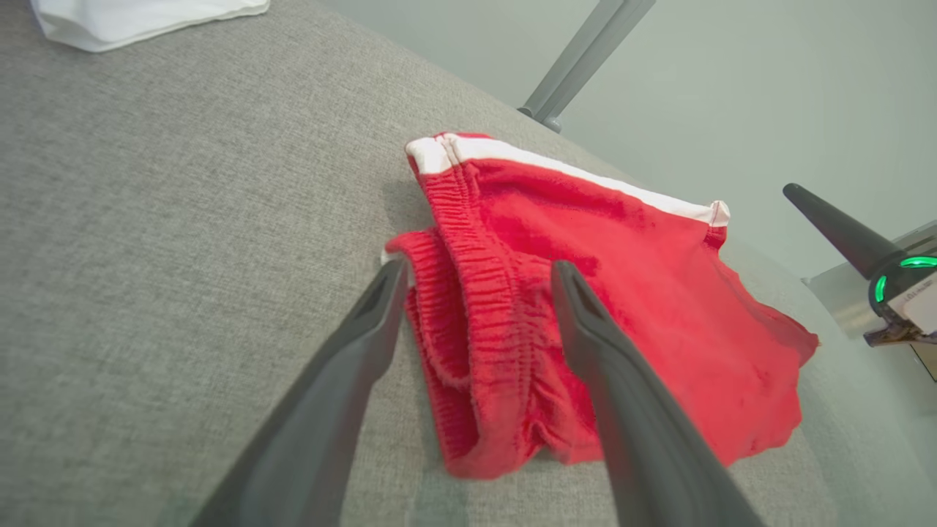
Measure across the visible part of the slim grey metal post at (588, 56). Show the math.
Actual size ≈ 6.4 cm
Edge pixels: (569, 42), (600, 65)
Size in the image = √((600 - 569)² + (65 - 42)²) = 39 px
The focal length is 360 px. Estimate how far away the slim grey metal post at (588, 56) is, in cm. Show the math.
Distance = focal length · actual size / size in the image = 360 · 6.4 / 39 = 59.1 cm
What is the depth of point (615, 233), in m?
0.22
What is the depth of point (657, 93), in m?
0.61
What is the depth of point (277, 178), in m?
0.14
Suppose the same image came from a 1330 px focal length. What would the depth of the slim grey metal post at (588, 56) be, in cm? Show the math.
Distance = focal length · actual size / size in the image = 1330 · 6.4 / 39 = 218.3 cm
